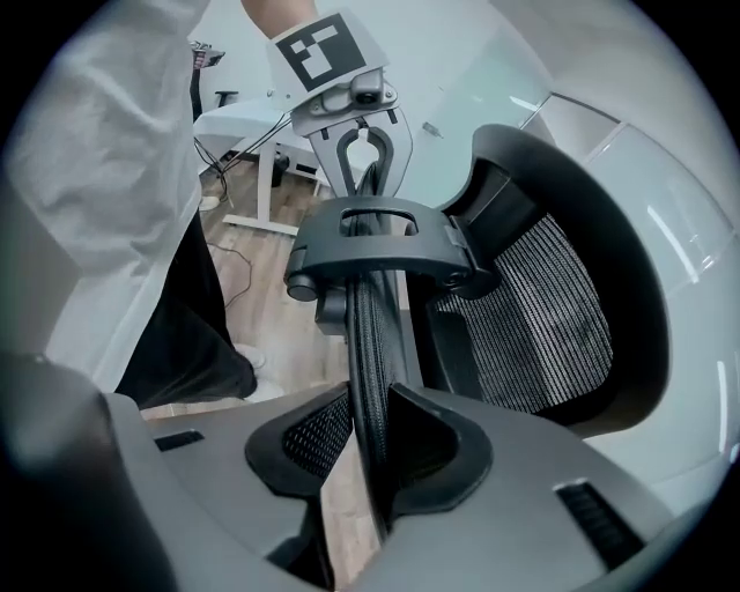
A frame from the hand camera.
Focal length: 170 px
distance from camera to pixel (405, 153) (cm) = 15
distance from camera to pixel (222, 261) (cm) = 80
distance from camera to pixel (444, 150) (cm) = 135
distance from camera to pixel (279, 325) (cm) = 81
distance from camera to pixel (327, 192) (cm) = 150
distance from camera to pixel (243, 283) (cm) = 81
